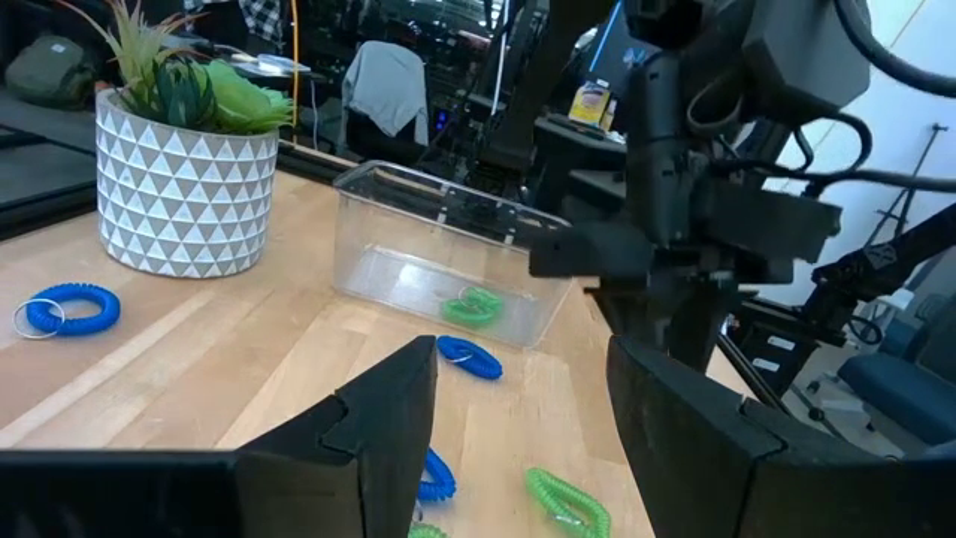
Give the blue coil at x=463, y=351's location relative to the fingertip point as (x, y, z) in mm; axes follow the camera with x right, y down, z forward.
(-26, 48, 310)
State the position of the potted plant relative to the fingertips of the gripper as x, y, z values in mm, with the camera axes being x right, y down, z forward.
(-229, -135, 250)
